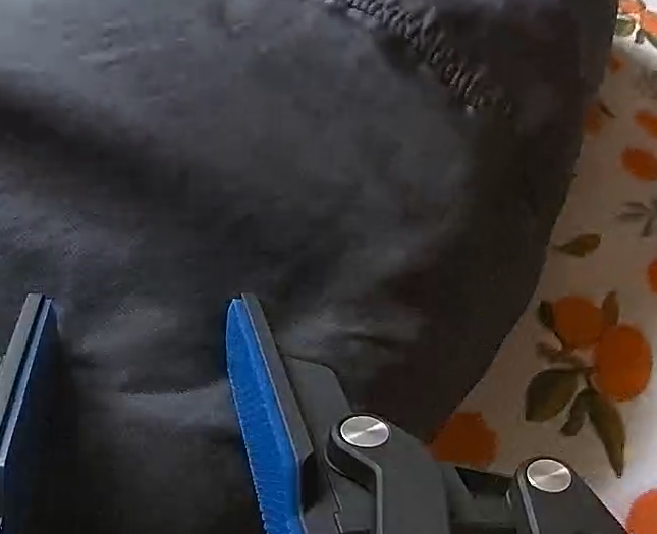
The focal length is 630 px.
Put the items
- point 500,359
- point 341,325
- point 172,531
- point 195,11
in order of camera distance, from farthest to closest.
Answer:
1. point 500,359
2. point 195,11
3. point 341,325
4. point 172,531

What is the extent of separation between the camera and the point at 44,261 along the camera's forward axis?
0.124 m

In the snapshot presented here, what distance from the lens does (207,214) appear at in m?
0.137

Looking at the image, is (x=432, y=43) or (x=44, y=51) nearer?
(x=44, y=51)

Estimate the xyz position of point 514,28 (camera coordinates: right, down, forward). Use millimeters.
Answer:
(62, -70, 181)

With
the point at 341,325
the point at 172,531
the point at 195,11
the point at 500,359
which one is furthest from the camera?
the point at 500,359

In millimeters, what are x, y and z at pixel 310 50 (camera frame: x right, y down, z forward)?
(-4, -58, 164)

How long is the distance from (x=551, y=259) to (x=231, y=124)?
0.133 m

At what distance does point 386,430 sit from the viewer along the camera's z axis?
0.274 feet

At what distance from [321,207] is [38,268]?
65 mm

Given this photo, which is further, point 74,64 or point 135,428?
point 74,64

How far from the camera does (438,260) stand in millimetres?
145

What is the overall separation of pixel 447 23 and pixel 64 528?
0.161 m

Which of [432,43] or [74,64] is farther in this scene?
[432,43]

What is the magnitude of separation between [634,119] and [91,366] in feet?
0.892

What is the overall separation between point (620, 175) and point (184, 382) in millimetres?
215

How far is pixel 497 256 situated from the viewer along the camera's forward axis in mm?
159

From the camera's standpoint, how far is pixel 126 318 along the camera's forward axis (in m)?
0.122

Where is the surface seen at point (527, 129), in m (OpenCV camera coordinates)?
(0.059, -0.037, 0.173)

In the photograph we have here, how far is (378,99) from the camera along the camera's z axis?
0.161 m

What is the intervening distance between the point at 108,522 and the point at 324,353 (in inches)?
2.10

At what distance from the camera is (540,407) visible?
187mm

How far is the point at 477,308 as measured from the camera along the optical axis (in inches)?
6.05
